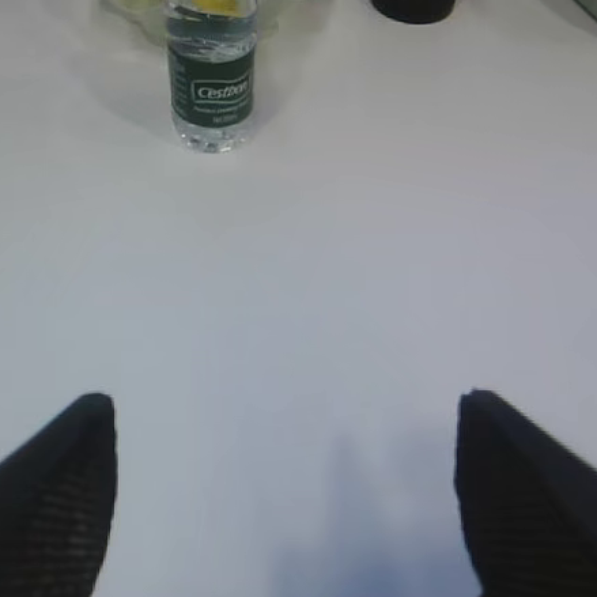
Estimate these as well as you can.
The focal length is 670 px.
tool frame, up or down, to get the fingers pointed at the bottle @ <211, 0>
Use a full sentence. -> To aim directly at the bottle @ <211, 0>, the end effector must shift, in its own frame, up.
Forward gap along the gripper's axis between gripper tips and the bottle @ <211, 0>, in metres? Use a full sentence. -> Moving straight along its axis, the tool tip reaches the level of the bottle @ <211, 0> after 0.329 m.
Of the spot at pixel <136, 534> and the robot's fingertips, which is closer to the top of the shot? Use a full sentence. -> The robot's fingertips are nearer the top of the shot than the spot at pixel <136, 534>.
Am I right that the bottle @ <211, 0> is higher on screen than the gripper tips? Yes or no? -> Yes.
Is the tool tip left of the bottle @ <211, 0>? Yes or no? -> no
